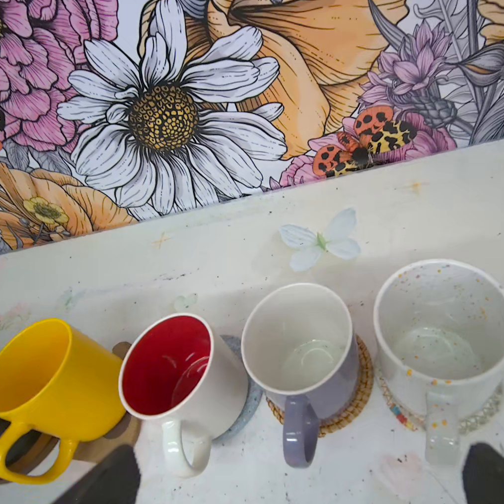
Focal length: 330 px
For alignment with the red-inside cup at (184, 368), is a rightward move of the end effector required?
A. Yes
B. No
B
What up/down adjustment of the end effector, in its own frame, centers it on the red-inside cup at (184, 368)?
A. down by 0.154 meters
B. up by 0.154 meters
A
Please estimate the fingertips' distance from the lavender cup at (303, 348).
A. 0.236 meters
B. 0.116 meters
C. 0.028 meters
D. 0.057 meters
A
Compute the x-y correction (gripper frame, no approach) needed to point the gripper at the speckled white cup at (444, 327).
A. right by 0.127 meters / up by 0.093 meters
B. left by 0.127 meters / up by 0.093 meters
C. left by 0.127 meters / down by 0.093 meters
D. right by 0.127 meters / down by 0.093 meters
D
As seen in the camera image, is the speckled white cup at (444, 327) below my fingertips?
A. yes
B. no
B
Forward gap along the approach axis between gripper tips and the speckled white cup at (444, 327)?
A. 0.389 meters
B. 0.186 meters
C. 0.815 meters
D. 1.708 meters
B
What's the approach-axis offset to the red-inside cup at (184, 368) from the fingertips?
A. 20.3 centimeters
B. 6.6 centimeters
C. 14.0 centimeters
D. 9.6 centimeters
A
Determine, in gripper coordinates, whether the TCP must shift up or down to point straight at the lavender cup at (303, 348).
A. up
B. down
B
